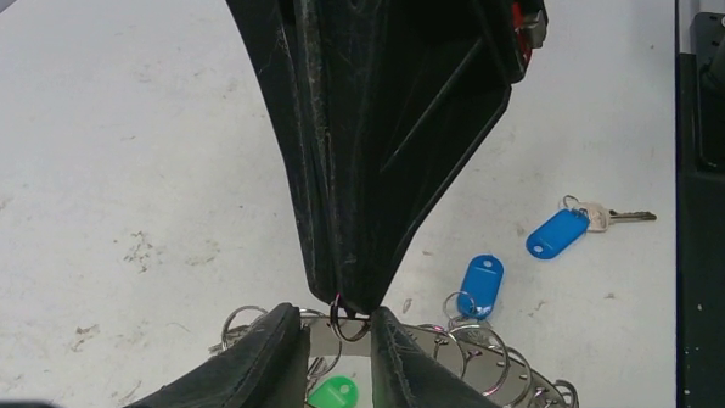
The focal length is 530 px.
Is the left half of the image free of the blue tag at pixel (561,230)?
yes
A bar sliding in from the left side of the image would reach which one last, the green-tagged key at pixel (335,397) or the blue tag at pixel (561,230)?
the blue tag
